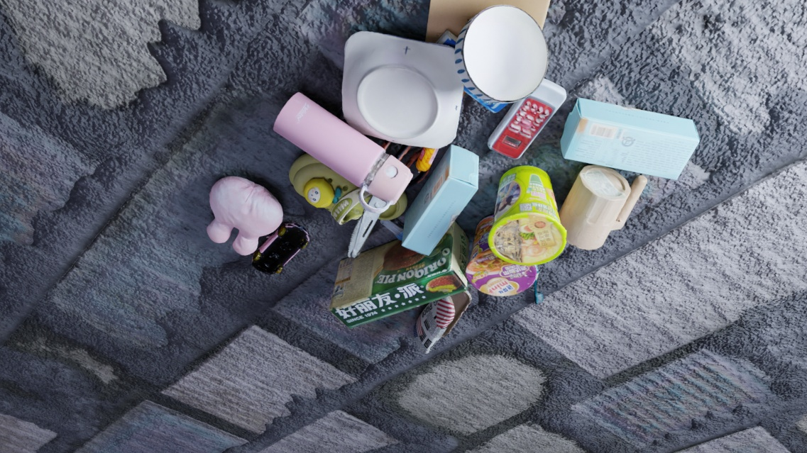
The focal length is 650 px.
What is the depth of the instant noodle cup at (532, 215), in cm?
96.8
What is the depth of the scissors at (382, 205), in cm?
97.9
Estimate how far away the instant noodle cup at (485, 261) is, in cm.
105.1
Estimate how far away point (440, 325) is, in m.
1.167
